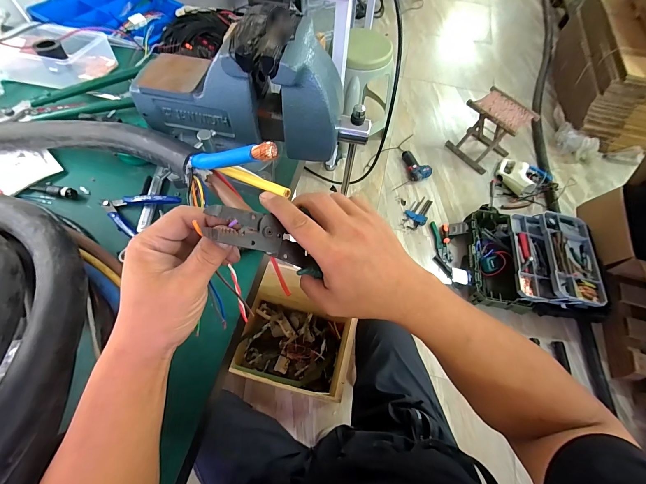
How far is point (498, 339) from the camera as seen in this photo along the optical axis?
0.845ft

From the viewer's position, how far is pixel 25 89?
584 millimetres

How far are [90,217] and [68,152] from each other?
0.142m

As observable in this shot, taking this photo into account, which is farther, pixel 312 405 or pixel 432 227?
pixel 432 227

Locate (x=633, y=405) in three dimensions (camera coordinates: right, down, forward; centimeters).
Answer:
(117.2, 61.8, 111.3)

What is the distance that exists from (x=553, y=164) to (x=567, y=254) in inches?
31.89

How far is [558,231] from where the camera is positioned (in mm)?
1248

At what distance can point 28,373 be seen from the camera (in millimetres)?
236

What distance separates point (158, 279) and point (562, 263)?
1.456 metres

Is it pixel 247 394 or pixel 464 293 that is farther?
pixel 464 293

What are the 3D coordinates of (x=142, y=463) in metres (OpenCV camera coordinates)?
(-0.141, 0.174, 0.231)

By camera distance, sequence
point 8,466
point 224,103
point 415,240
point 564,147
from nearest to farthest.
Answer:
point 8,466 → point 224,103 → point 415,240 → point 564,147

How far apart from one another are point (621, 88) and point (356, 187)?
152.8 centimetres

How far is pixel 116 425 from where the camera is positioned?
21.4cm

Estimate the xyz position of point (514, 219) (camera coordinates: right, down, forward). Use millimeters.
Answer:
(870, -102, 1341)

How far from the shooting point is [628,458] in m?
0.218

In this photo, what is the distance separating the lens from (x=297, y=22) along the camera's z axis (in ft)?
1.091

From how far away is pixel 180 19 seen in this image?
818 mm

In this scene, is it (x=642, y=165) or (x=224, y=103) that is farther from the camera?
(x=642, y=165)

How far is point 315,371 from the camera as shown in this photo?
1039 millimetres

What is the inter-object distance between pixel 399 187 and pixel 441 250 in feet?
1.379

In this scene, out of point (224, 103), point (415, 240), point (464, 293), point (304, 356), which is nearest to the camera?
point (224, 103)

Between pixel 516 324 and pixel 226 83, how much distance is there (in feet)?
4.698
